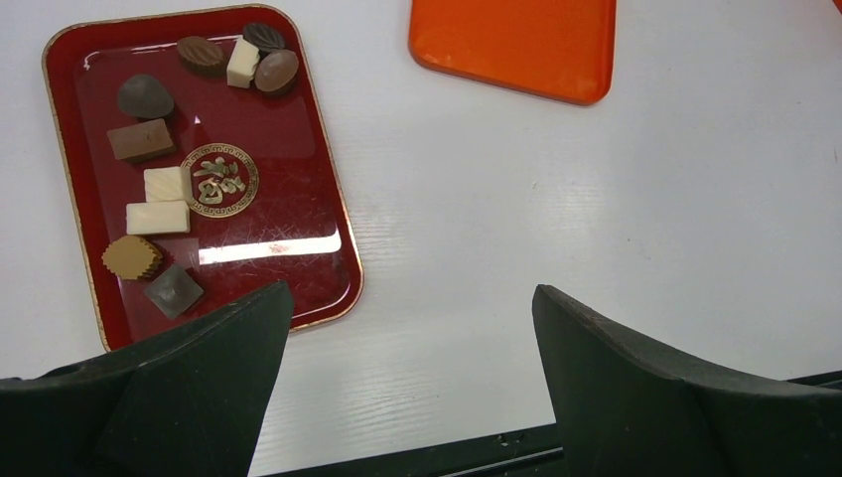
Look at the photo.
[request] How far do I shift left or right to line up with the red tray near <285, 240>? In centimeters, please. Format: JSON Positive means right.
[reply] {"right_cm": -10.0}
[request] How far do I shift left or right to line up with the chocolate near <144, 99>? In centimeters, please. Format: JSON Positive means right.
[reply] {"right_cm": -18.8}
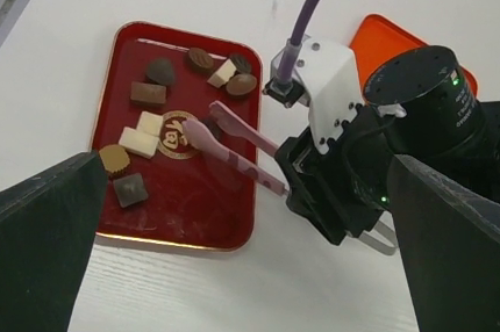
[request] How far do I shift left or right to line up with the red tray near <197, 210>? In centimeters, please. Format: JSON Positive means right.
[reply] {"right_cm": -6.4}
[request] How far do I shift left or right to line up with the chocolate near <149, 94>? In centimeters, please. Format: JSON Positive means right.
[reply] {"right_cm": -11.7}
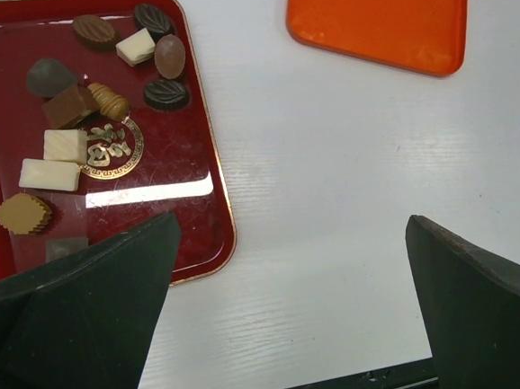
[request] How far do I shift left or right to line up with the orange lid near <375, 7>? In centimeters, please. Format: JSON Count right as positive.
[reply] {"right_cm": 7.1}
[request] How far do I shift left or right to line up with the chocolate near <49, 78>? In centimeters, please. Format: JSON Count right as positive.
[reply] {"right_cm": -18.7}
